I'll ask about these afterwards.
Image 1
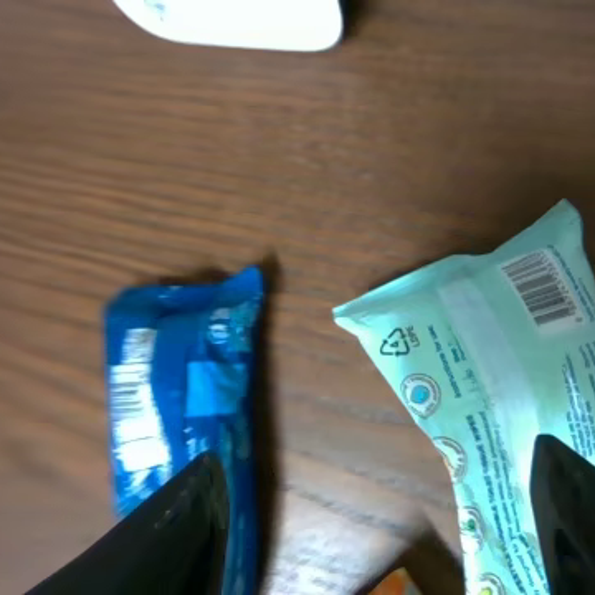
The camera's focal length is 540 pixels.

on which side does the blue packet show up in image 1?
Left
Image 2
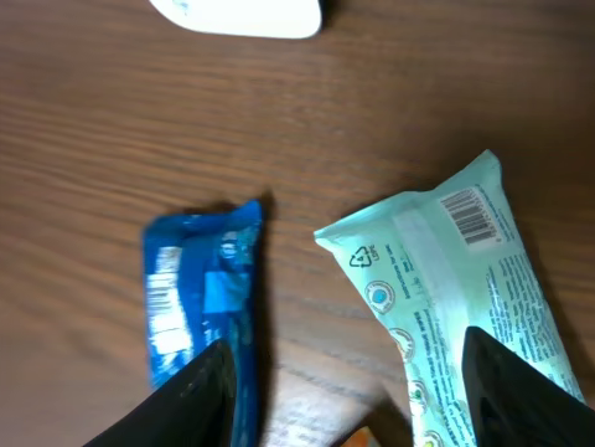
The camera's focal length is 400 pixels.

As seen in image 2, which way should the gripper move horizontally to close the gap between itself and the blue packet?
Left
